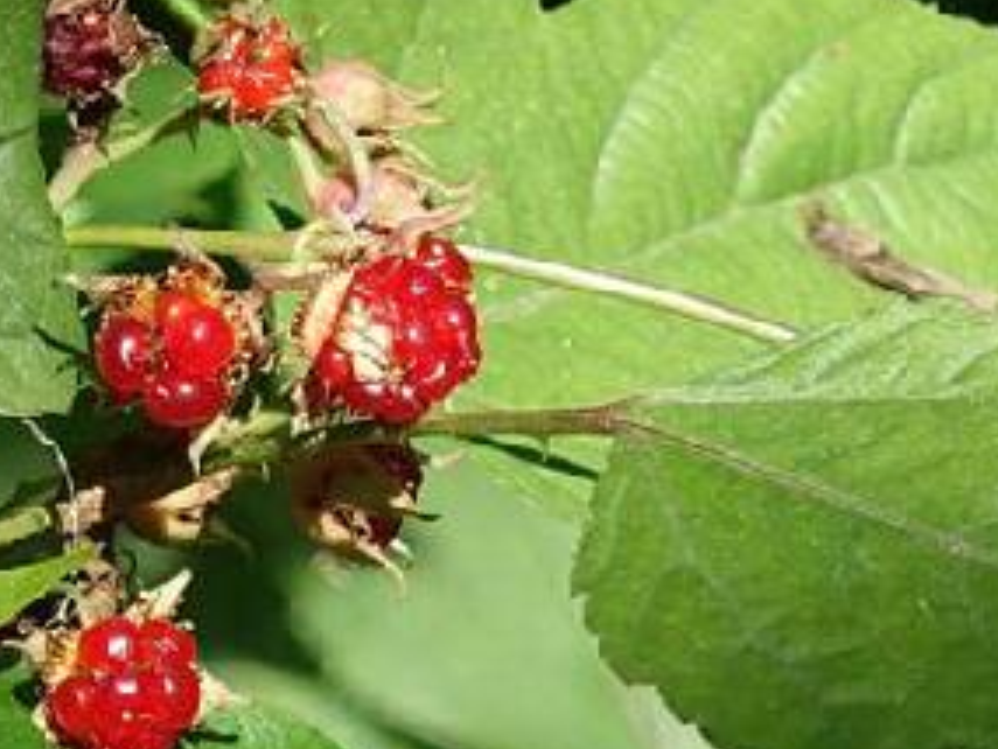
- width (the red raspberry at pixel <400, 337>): 12 mm
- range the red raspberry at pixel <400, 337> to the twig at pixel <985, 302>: 63 mm
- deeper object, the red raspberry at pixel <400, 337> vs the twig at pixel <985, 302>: The twig
